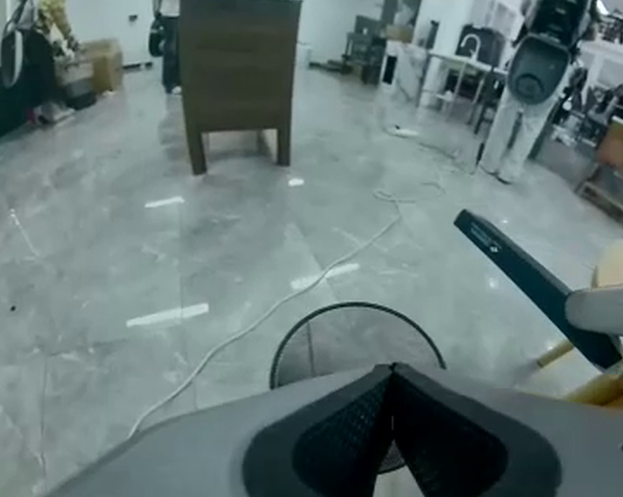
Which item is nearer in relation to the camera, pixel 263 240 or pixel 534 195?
pixel 263 240

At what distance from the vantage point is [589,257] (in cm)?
87.3

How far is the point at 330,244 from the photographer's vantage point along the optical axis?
888 millimetres

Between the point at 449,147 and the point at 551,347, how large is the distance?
1.744 metres

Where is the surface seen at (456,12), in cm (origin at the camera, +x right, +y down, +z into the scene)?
(170.1, -317.3, 235.2)

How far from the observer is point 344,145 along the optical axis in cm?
156.9

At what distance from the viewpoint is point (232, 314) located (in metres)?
0.676

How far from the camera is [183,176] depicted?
3.873 feet

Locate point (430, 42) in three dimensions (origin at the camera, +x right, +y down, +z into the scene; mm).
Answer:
(1590, -3116, 2978)

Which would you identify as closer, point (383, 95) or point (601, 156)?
point (601, 156)

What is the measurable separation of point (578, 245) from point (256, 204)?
1.646 metres

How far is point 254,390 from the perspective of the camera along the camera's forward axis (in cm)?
53.8

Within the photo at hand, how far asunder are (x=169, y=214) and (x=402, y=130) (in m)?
1.747

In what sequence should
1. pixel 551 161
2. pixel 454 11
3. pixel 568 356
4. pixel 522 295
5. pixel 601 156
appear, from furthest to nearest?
1. pixel 454 11
2. pixel 551 161
3. pixel 601 156
4. pixel 522 295
5. pixel 568 356

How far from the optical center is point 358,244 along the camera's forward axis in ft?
2.929

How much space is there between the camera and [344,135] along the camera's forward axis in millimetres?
1733

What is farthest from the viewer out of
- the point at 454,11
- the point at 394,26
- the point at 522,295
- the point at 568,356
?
the point at 394,26

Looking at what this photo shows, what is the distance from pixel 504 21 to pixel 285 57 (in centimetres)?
523.6

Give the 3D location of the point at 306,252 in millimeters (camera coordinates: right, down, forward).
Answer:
(-17, 14, 853)

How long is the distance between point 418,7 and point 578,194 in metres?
4.386

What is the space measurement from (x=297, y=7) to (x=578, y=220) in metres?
2.031

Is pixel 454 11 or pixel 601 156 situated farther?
pixel 454 11

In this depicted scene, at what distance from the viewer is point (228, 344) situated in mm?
617
